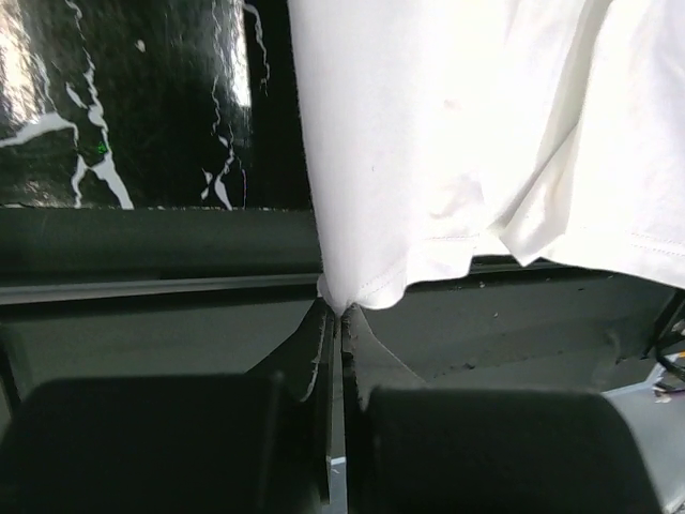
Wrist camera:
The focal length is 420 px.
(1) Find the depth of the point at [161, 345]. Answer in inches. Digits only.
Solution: 7
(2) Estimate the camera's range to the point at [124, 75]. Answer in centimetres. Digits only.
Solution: 12
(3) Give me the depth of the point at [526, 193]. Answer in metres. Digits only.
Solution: 0.20
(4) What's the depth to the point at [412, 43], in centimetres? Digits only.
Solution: 13
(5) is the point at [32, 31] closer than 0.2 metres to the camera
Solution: yes
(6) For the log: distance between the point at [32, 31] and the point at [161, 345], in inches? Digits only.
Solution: 5
